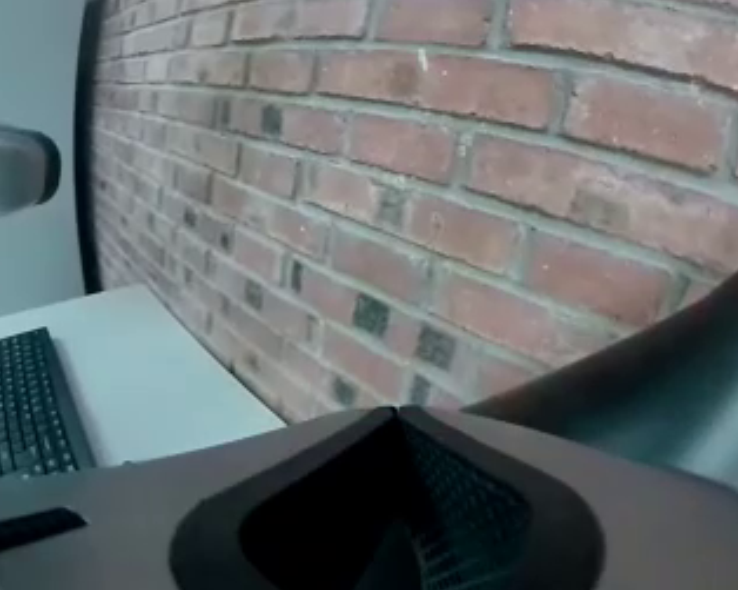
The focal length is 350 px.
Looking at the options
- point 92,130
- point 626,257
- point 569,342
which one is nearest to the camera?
point 626,257

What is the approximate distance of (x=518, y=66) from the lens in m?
0.21

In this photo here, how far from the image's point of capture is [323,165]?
348 mm

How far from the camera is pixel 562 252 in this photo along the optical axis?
0.24 meters

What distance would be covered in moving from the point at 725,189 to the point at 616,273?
0.10 m

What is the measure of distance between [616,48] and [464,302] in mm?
230

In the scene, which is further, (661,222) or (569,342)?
(569,342)

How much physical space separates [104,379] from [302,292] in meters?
0.39

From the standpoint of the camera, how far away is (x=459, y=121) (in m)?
0.25

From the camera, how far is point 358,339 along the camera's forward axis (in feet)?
1.28

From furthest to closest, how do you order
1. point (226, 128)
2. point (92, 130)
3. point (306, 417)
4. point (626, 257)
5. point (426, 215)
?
point (92, 130) → point (306, 417) → point (226, 128) → point (426, 215) → point (626, 257)

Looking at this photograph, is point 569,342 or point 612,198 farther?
point 569,342

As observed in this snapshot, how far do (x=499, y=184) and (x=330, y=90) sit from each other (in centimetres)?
19.4

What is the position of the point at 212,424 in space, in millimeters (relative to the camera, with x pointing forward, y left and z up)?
(505, 227, -192)

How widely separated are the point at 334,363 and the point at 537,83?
354mm

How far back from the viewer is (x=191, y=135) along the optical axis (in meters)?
0.48

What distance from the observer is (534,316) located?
26.6 cm

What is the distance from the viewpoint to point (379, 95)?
0.932ft

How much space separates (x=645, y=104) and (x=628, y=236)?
0.09 meters

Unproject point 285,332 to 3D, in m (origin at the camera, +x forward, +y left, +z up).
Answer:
(0.465, 0.108, -0.050)

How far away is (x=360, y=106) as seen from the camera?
300 mm

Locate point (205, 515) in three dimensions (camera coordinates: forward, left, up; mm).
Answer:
(57, 29, -39)

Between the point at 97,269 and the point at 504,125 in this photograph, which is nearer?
the point at 504,125
